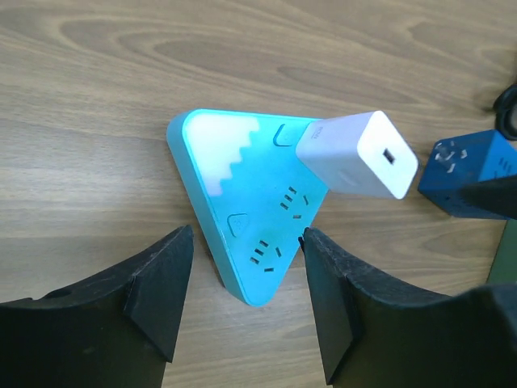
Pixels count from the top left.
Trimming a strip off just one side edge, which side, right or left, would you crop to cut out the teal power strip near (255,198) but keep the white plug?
Left.
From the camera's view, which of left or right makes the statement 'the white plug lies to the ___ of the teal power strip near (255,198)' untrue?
Left.
